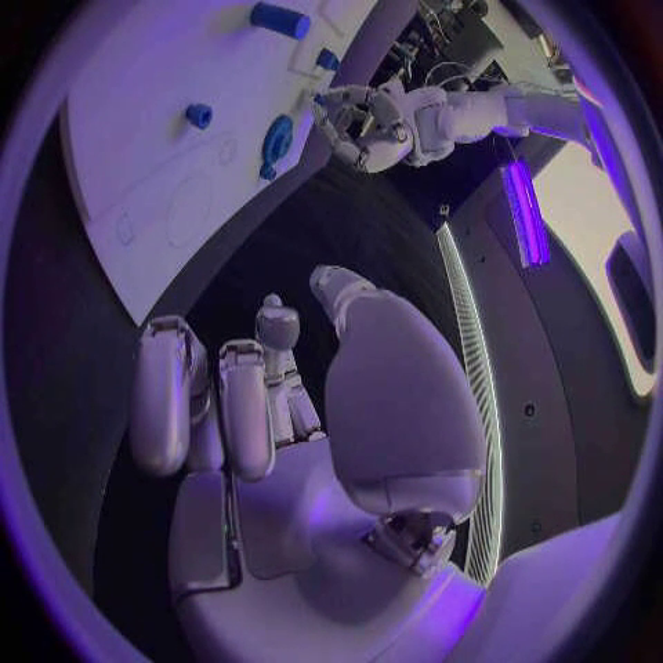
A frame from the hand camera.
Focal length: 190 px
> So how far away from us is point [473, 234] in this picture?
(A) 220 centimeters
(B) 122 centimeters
(A) 220 centimeters
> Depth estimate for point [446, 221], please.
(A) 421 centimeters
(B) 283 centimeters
(B) 283 centimeters
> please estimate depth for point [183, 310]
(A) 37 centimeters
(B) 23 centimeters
(B) 23 centimeters
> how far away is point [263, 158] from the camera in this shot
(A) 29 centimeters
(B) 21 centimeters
(B) 21 centimeters
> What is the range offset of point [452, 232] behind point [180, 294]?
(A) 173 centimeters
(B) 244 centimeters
(B) 244 centimeters
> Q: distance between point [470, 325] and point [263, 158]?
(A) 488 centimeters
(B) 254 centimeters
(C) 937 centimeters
(B) 254 centimeters
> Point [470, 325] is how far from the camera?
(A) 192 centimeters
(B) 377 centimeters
(A) 192 centimeters
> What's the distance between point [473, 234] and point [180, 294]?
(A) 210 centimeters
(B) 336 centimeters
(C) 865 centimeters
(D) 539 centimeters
(B) 336 centimeters
